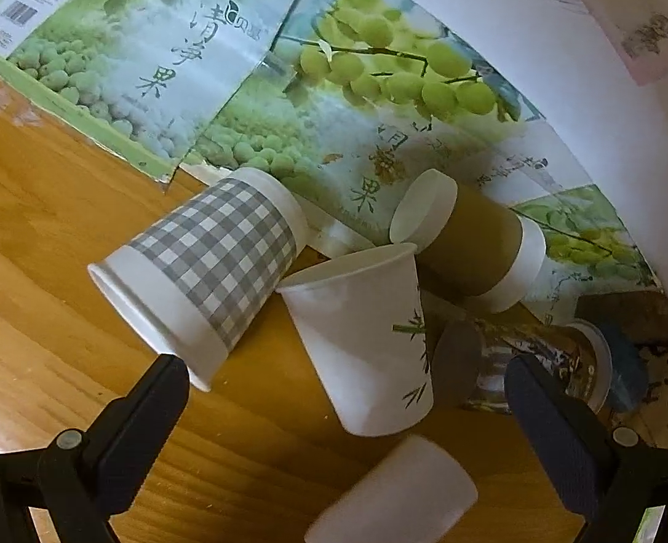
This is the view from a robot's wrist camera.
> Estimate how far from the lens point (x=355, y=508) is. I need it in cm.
16.6
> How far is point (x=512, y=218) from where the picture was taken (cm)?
21.1
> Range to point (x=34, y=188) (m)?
0.152
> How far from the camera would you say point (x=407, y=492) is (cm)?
16.7
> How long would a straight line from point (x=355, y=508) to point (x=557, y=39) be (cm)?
25.3
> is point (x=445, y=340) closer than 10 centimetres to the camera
no
